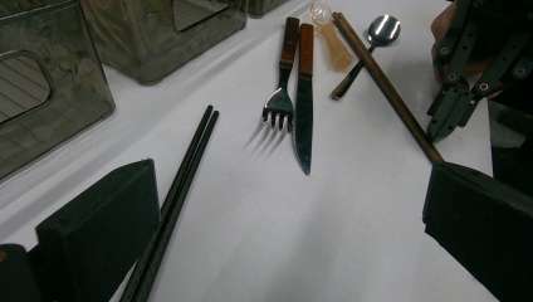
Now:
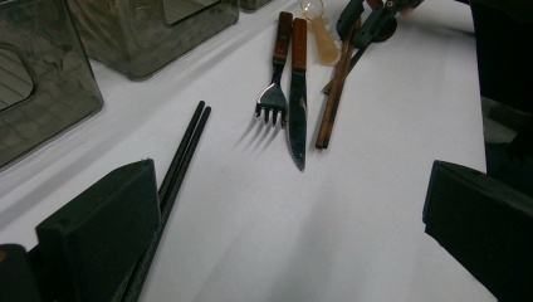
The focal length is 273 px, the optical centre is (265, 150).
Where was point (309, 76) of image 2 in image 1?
[316, 81]
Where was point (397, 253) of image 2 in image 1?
[402, 257]
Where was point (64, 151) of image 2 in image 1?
[77, 154]
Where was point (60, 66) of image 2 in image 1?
[75, 71]
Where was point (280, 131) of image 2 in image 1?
[287, 135]
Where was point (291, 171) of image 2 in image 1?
[296, 175]
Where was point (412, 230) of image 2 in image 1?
[416, 234]
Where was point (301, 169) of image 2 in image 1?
[306, 172]
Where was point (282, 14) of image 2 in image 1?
[288, 19]
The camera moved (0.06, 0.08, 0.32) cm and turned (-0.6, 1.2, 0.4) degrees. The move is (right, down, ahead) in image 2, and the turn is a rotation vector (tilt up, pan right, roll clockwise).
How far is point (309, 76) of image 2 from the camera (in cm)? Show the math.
In image 1: (316, 81)
Lens distortion: small
Without the rotation = (316, 81) rotated by (0.6, -1.2, -0.4) degrees = (310, 78)
Disparity in y = 78 - 76 = 2 px, too small to triangulate
Depth by eye ≈ 24.6 cm
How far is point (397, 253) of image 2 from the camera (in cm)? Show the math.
In image 1: (402, 257)
Lens distortion: small
Without the rotation = (402, 257) rotated by (0.6, -1.2, -0.4) degrees = (395, 252)
Disparity in x = 395 - 397 = -2 px, too small to triangulate
Depth by eye ≈ 14.8 cm
